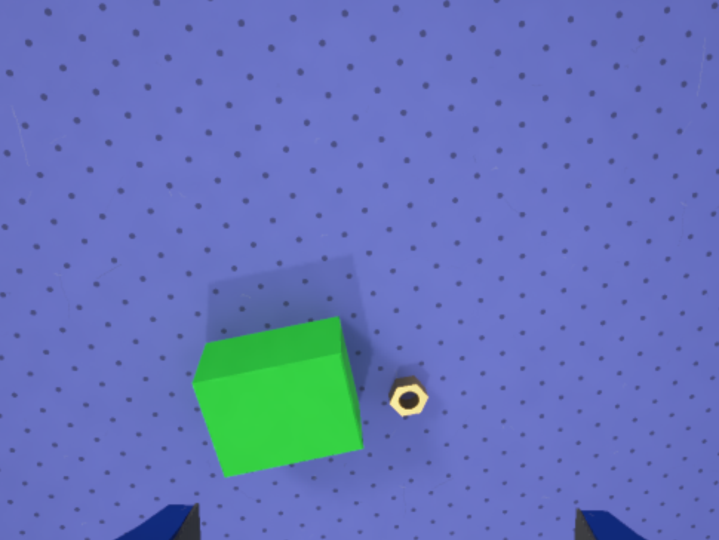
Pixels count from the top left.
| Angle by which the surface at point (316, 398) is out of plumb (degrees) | 90 |
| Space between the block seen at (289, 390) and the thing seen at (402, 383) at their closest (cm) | 1.2 |
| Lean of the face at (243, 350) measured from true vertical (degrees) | 0 |
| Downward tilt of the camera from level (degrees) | 67 |
